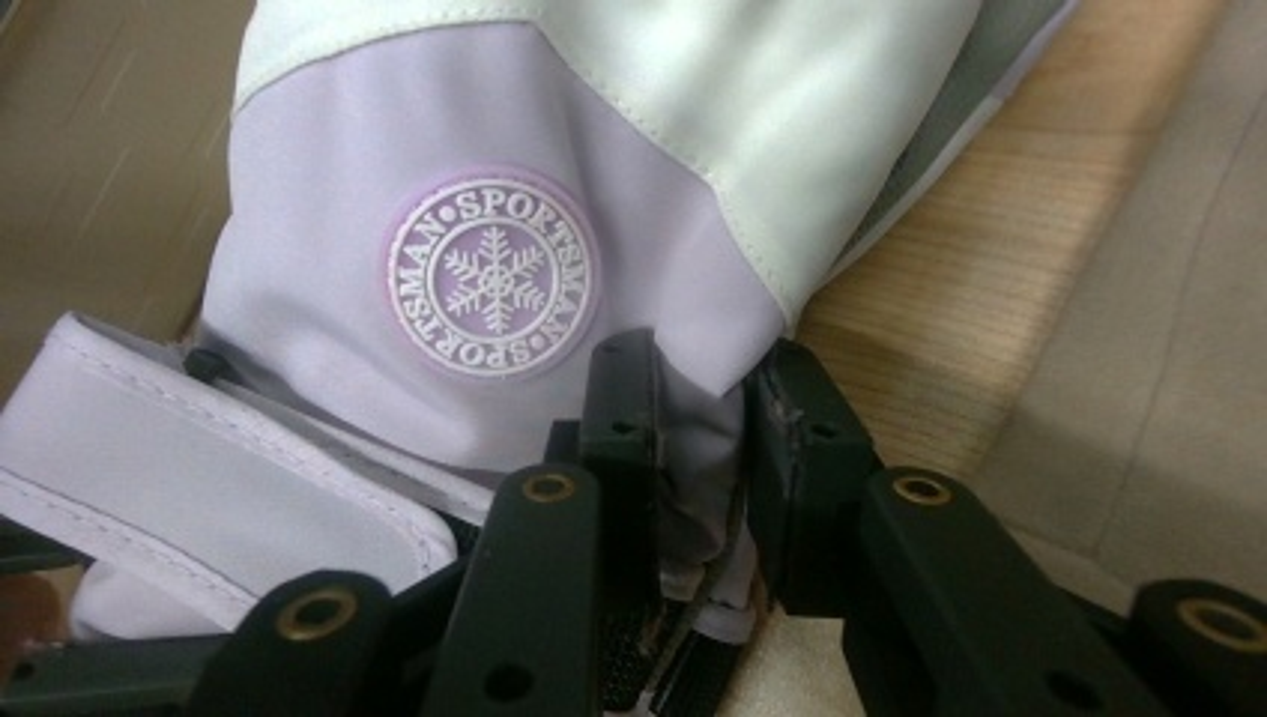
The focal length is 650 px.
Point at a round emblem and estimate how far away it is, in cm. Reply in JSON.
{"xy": [491, 261], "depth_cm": 8.6}
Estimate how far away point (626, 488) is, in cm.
7.4
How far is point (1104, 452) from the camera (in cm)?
10.2
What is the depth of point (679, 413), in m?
0.093
